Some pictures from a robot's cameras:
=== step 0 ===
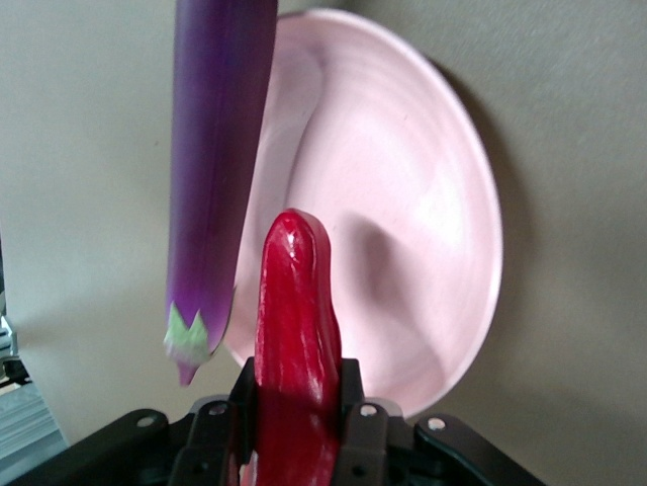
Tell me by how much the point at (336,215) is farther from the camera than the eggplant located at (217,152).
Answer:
approx. 0.036 metres
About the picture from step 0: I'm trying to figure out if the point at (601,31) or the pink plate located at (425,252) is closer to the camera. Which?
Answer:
the point at (601,31)
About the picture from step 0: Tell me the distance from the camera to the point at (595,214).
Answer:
approx. 0.138 metres
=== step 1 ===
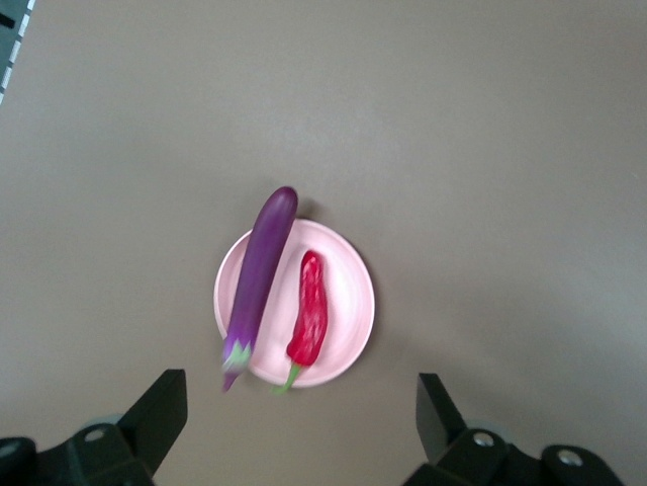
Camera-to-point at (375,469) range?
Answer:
approx. 0.477 metres
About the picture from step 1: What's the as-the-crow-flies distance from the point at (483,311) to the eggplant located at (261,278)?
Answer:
approx. 0.248 metres
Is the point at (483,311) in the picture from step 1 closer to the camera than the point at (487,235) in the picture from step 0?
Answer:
no
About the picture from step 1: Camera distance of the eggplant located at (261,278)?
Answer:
approx. 0.428 metres
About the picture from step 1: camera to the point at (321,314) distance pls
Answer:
approx. 0.442 metres
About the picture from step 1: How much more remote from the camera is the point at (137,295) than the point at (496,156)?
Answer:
approx. 0.119 metres
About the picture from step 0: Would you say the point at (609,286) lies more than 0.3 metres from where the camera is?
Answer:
no
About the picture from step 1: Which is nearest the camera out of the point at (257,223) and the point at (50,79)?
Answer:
the point at (257,223)
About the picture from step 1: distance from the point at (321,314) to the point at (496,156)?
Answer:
approx. 0.258 metres
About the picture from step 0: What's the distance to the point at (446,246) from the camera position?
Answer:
approx. 0.167 metres
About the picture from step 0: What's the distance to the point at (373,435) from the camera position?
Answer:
approx. 0.103 metres
